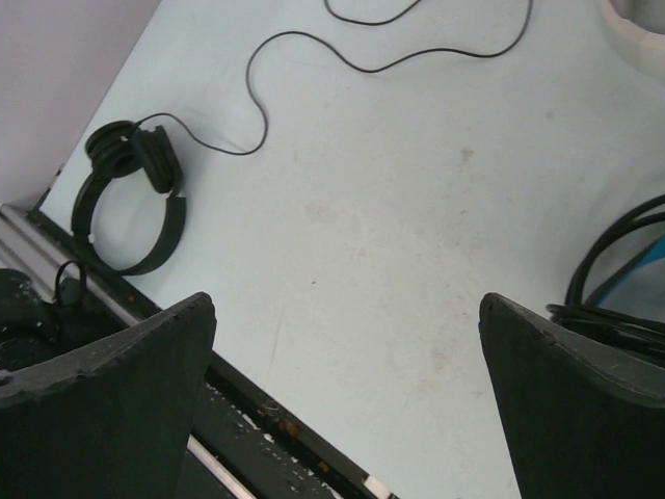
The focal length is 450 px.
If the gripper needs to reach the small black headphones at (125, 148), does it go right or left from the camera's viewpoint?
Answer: left
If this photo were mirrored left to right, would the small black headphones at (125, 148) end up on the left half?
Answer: no
